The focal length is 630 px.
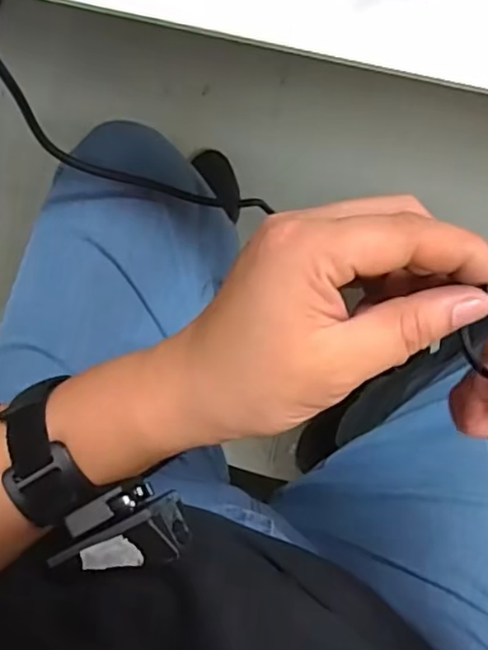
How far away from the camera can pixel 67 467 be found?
266 millimetres

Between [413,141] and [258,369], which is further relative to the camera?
[413,141]

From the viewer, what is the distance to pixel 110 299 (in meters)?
0.477

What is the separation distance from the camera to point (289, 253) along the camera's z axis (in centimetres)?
23.3

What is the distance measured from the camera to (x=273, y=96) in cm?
106.8

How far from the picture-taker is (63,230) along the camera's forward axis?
0.480 meters

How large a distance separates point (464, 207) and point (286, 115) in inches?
12.94

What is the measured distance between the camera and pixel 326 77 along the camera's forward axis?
1045mm

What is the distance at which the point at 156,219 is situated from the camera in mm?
499

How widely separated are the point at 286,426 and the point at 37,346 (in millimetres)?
283

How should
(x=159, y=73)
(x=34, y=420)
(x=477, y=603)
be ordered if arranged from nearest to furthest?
(x=34, y=420) → (x=477, y=603) → (x=159, y=73)

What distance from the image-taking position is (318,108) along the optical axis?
1.066 m

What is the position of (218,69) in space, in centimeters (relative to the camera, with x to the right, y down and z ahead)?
(-4.5, -41.7, 105.7)

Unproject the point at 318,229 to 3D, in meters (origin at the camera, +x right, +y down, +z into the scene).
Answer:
(0.026, -0.034, 0.234)

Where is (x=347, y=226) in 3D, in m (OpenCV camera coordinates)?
(0.037, -0.035, 0.235)

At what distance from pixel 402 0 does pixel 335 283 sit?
0.164 m

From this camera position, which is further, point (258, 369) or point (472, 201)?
point (472, 201)

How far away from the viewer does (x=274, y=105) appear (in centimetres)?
107.5

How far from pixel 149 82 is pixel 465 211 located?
0.562 metres

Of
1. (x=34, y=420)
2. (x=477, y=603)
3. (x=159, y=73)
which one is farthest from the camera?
(x=159, y=73)

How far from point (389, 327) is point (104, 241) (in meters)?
0.298

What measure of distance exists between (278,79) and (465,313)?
900mm

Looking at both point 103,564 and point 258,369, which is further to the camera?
point 103,564
